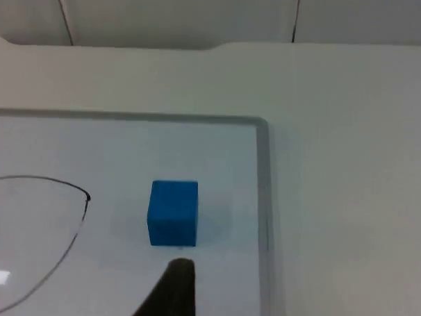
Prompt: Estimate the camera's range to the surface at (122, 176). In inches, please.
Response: 20.7 inches

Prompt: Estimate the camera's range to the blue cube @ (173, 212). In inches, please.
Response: 16.6 inches

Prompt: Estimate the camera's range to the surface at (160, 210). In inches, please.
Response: 16.7 inches

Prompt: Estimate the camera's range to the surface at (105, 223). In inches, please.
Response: 18.7 inches

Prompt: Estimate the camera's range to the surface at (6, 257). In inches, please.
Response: 17.6 inches

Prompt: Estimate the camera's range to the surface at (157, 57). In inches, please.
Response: 28.2 inches

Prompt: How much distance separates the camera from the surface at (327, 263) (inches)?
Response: 17.5 inches

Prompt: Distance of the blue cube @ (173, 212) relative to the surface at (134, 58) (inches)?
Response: 14.9 inches

